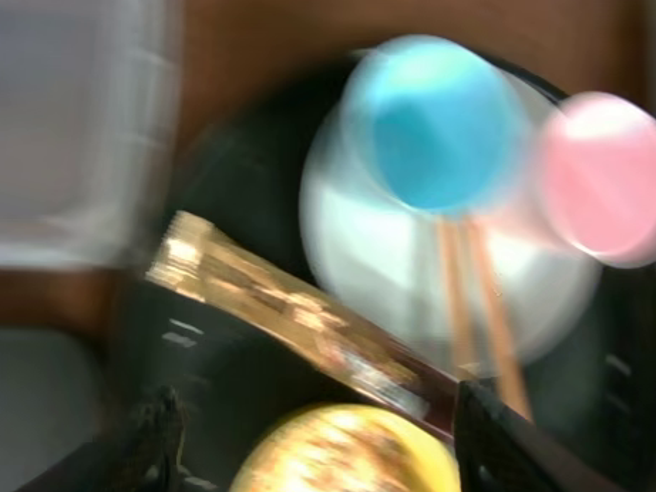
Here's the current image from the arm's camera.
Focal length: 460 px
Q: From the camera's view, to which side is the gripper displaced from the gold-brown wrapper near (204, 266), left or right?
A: right
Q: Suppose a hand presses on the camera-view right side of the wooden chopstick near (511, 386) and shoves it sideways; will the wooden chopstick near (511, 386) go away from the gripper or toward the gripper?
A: toward the gripper
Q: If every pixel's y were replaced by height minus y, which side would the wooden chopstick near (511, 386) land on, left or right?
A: right
